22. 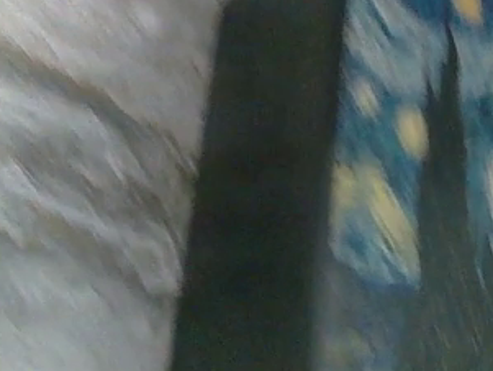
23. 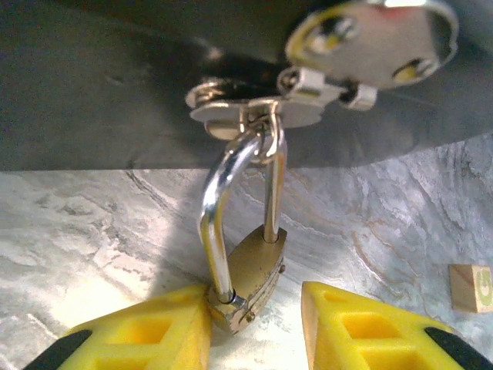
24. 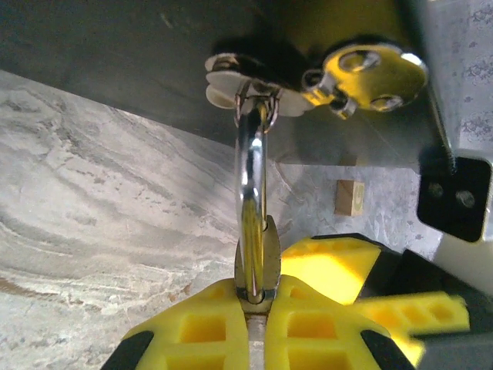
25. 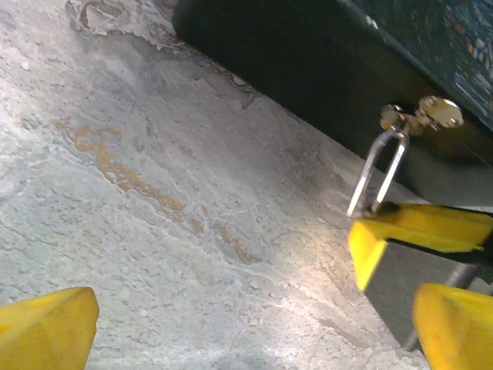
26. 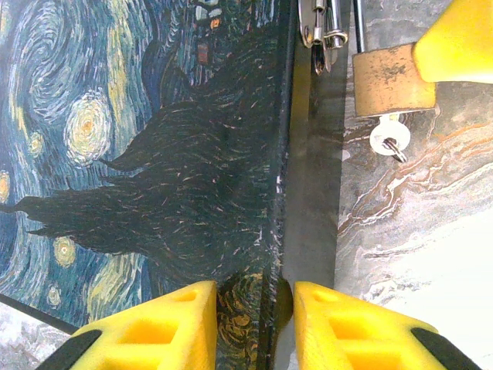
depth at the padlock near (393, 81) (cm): 12.0
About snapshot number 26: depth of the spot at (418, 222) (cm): 14.1
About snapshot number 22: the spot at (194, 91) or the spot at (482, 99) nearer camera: spot at (482, 99)
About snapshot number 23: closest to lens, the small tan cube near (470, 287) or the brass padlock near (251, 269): brass padlock
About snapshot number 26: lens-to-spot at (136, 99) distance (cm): 11.9
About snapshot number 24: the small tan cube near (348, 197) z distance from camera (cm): 24.9
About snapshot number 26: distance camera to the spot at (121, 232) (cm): 11.8
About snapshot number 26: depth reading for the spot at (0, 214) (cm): 15.8
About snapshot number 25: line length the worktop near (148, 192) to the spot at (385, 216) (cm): 14.7
